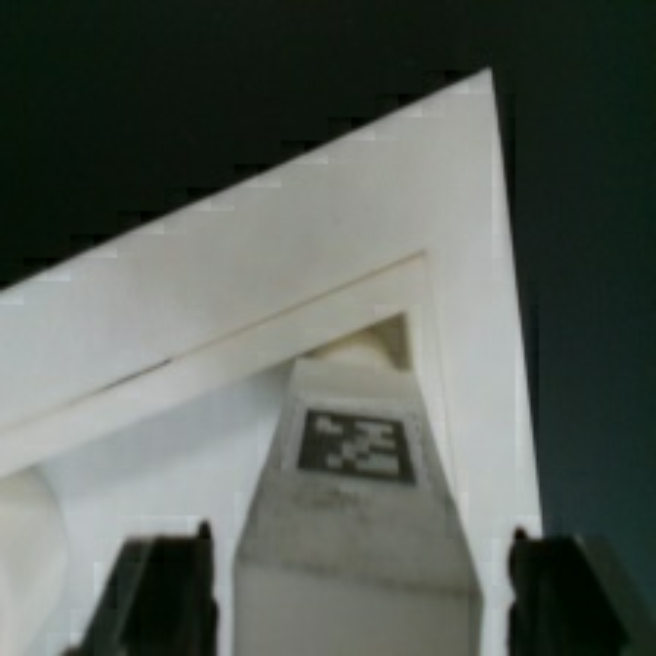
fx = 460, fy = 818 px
Prompt: i need the depth for the leg seen at 361,470
Report lengths in centimetres. Answer in JSON.
Response: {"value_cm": 8}

Prompt: What's the z-distance of the spot at pixel 121,352 from the camera in centimetres? Answer in JSON.
Response: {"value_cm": 12}

Prompt: What distance is the spot at pixel 147,297 from the camera at in centimetres? Answer in JSON.
Response: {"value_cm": 12}

Prompt: Give me the depth of the spot at pixel 472,300. Report lengths in centimetres. Answer in JSON.
Response: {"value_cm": 12}

Prompt: How far is the spot at pixel 42,449 from where the picture was taken in centimetres? Answer in JSON.
Response: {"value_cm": 12}

